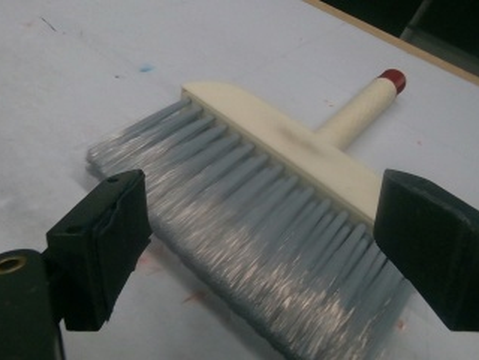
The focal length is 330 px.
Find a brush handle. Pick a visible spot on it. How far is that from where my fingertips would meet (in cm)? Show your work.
Where the fingertips would meet: at (261, 198), depth ≈ 11.2 cm
Brush handle: at (370, 102), depth ≈ 23.1 cm
Ahead = object depth − fingertip depth = 23.1 − 11.2 = 11.9 cm
Right of the fingertips ≈ 8.7 cm
Down from the fingertips ≈ -6.1 cm
Straight-line distance = √(ahead² + right² + down²) = √(11.9² + 8.7² + (-6.1)²) = 16.0 cm
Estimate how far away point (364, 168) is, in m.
0.17
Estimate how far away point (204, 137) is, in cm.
17.1
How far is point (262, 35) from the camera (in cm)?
31.2
